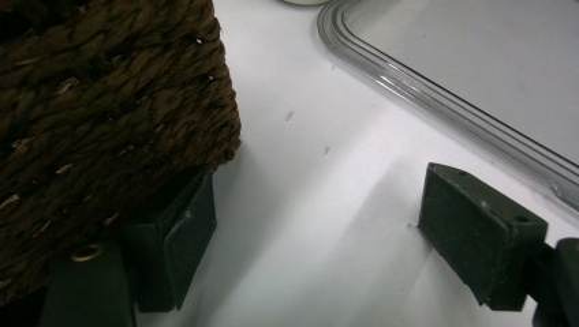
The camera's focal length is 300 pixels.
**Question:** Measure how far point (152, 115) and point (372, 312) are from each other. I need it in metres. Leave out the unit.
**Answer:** 0.082

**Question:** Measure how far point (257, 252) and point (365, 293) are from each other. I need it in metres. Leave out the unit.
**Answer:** 0.036

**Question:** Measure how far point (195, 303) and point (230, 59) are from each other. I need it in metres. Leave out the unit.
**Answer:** 0.105

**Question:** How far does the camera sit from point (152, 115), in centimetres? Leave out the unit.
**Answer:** 7.3

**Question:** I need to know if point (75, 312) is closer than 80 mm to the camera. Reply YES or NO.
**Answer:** YES

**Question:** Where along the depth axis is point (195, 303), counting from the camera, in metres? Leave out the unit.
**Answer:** 0.088

